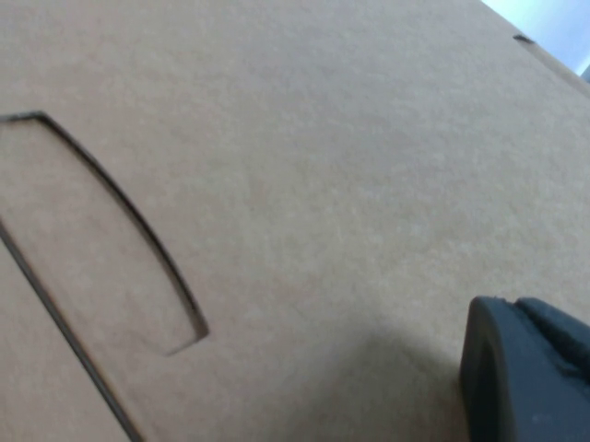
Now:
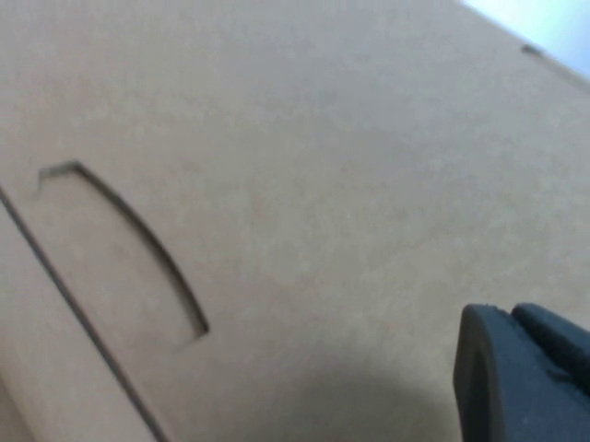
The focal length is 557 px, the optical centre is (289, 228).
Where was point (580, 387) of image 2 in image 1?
on the gripper
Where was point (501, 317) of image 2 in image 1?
on the gripper
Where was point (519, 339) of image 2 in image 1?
on the gripper
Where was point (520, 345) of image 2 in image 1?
on the gripper
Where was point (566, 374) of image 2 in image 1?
on the gripper
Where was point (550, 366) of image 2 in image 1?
on the gripper
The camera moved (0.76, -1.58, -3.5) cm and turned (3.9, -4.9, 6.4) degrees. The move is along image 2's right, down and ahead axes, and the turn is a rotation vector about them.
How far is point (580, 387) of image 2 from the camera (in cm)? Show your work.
Same point in image 1: it moves with the camera, so can't triangulate
Depth by eye ≈ 8.1 cm
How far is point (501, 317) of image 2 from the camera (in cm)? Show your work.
Same point in image 1: it moves with the camera, so can't triangulate
Depth by eye ≈ 10.4 cm
